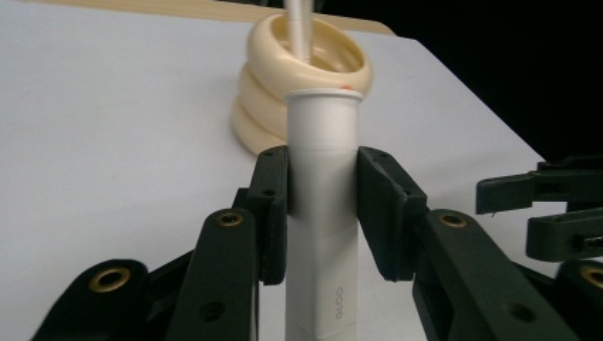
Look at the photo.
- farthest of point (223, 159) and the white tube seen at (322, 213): Point (223, 159).
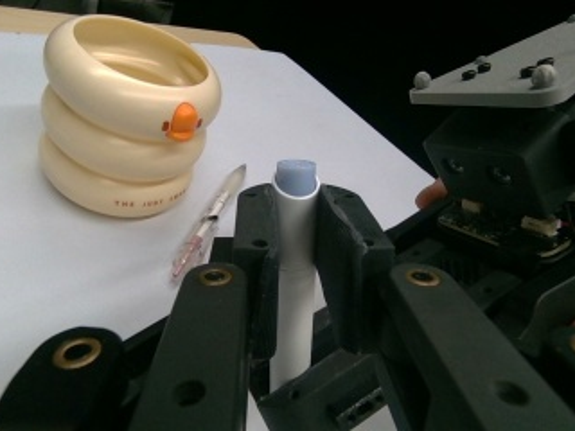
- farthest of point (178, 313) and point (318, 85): Point (318, 85).
